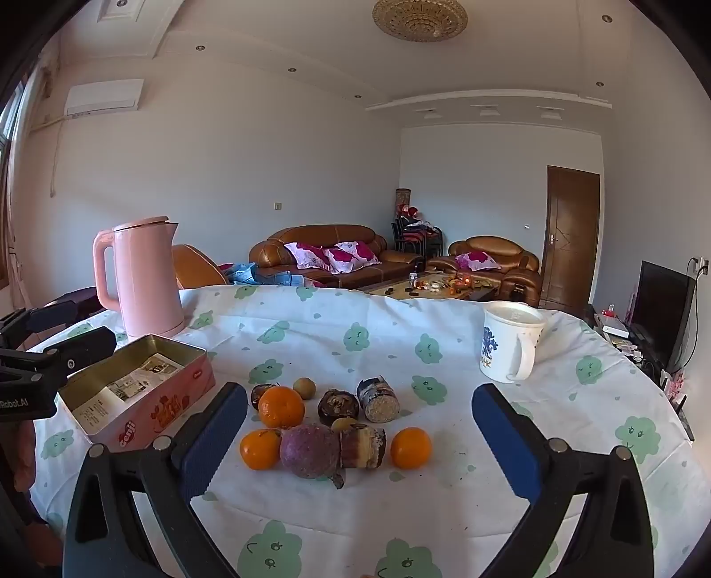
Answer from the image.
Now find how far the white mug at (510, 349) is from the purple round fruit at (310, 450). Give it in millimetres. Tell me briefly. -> Close to 274 millimeters.
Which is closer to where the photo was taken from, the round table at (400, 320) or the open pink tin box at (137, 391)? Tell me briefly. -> The open pink tin box is closer to the camera.
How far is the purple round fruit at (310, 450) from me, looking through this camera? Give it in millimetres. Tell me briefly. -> Maybe 185 millimeters.
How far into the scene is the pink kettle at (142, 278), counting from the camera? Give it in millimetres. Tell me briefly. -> Its depth is about 378 millimeters.
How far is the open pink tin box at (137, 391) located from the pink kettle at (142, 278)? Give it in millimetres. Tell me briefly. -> Just about 221 millimeters.
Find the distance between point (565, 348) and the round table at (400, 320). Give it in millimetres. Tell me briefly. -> Best guess: 294 millimeters.
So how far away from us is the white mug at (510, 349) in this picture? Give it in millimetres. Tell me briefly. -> It's roughly 315 millimeters from the lens.
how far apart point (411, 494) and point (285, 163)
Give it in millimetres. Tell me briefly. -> 3316 millimeters or so.
